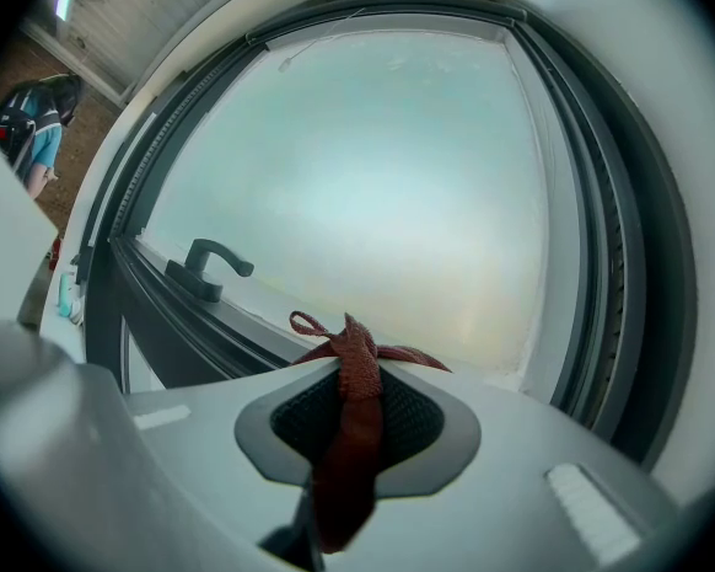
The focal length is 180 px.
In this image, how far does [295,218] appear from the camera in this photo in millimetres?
196

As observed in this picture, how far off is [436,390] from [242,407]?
0.07m

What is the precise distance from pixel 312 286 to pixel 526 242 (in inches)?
8.65

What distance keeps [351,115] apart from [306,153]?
8.7 centimetres

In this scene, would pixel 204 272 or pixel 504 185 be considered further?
pixel 204 272

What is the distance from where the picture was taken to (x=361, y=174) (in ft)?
0.60

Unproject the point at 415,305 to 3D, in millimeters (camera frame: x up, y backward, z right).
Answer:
(-18, -161, 52)

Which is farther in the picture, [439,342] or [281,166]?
[281,166]

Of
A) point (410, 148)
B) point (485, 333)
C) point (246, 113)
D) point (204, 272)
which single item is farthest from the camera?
point (246, 113)

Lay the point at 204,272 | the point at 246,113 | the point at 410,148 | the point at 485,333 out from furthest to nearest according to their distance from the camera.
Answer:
1. the point at 246,113
2. the point at 204,272
3. the point at 410,148
4. the point at 485,333

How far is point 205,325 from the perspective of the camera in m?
0.14

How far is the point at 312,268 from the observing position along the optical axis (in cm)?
18.5

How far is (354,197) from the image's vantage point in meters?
0.18

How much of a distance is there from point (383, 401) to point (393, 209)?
0.16 metres

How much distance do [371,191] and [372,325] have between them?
0.14 metres

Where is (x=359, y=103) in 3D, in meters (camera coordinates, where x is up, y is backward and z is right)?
(0.263, -0.198, 0.001)

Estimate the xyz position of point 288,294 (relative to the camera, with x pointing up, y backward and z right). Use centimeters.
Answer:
(-1.0, -18.9, -7.3)

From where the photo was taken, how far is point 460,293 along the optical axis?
0.15 m

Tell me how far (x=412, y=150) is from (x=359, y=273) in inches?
6.05

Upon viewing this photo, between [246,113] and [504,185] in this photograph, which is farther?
[246,113]

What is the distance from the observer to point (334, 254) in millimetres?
182

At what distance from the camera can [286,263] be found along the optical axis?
192mm

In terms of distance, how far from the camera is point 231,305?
0.20m
